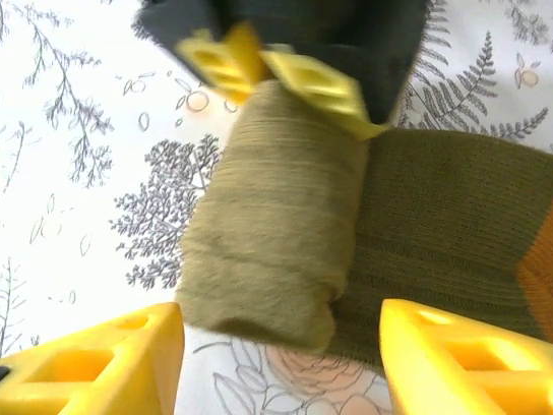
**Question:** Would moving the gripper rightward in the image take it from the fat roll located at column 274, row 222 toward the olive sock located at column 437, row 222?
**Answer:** Yes.

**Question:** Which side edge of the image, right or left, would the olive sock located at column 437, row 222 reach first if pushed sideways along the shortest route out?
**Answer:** Right.

